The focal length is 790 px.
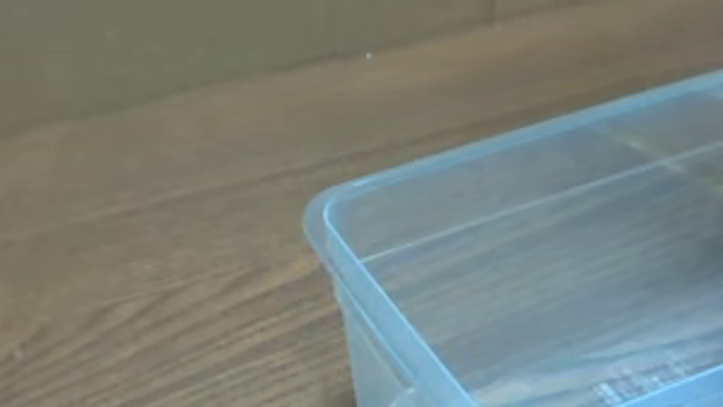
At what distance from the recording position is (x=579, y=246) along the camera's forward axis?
1.162ft

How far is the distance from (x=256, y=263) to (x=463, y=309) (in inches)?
4.83

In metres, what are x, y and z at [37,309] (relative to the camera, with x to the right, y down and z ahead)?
(-0.168, 0.055, 0.392)

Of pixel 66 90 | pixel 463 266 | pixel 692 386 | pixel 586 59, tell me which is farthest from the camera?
pixel 586 59

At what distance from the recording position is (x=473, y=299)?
1.117 feet

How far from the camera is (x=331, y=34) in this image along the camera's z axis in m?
0.629

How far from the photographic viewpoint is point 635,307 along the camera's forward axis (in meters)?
0.372

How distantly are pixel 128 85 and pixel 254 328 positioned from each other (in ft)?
0.954

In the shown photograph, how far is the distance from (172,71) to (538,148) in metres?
0.363

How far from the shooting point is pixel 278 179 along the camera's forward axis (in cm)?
48.8

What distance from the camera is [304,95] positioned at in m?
0.590

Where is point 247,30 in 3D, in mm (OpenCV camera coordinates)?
(-90, -135, 599)

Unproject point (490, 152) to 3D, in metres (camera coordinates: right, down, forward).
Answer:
(0.047, -0.019, 0.301)

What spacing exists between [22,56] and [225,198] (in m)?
0.207

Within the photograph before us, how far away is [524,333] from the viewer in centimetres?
36.1

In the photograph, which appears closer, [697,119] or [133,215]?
[697,119]

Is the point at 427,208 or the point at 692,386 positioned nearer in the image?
the point at 692,386

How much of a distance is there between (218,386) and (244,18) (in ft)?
1.112

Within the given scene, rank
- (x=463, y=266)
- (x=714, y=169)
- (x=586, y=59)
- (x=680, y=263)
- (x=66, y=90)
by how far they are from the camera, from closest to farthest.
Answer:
(x=463, y=266)
(x=714, y=169)
(x=680, y=263)
(x=66, y=90)
(x=586, y=59)

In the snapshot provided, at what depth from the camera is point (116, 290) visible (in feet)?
1.319

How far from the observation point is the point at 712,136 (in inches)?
14.04

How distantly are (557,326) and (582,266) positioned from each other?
1.14 inches

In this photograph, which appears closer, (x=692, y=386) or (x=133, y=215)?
(x=692, y=386)
